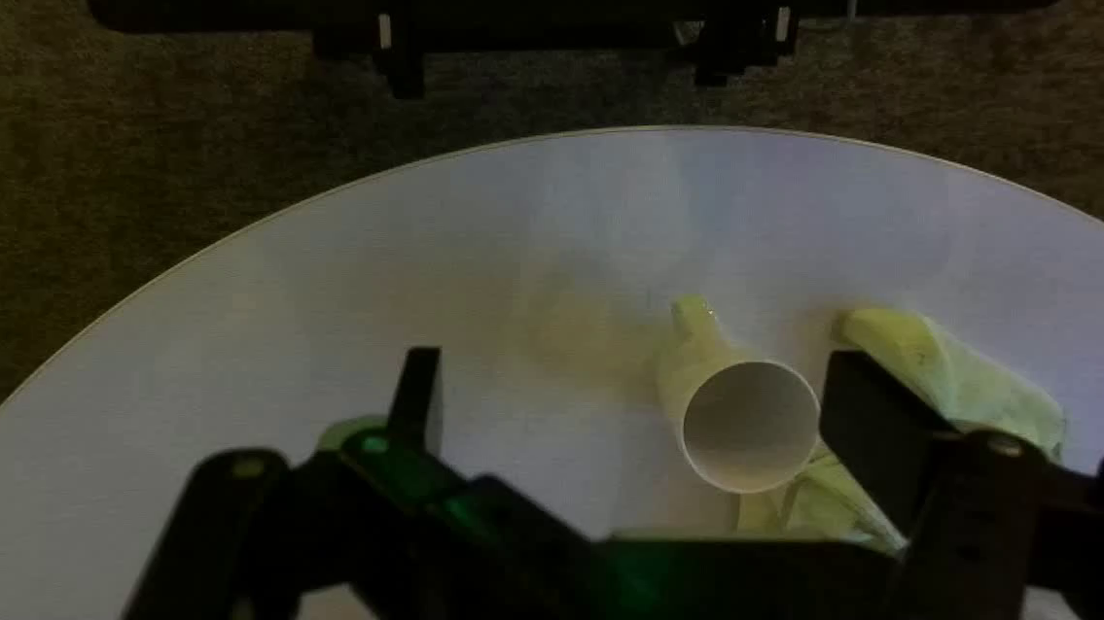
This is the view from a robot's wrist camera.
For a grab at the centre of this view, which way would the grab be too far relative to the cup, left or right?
left
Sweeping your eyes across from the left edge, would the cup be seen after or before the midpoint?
after
